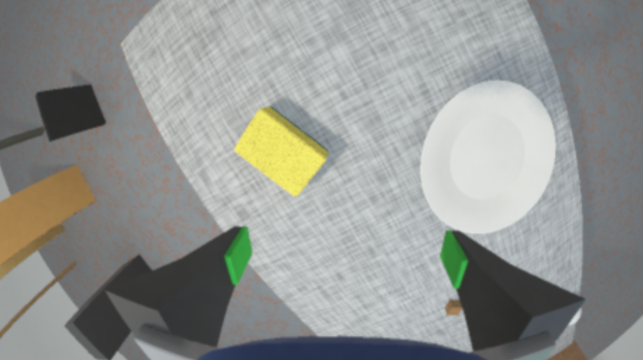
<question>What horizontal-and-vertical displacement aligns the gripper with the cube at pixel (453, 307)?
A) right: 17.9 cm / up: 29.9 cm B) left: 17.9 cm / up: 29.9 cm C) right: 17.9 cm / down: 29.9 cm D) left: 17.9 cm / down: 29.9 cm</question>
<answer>C</answer>
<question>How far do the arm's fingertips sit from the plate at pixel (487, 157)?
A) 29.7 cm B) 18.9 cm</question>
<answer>A</answer>
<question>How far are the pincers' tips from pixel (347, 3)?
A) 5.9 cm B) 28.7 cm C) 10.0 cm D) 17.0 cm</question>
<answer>B</answer>
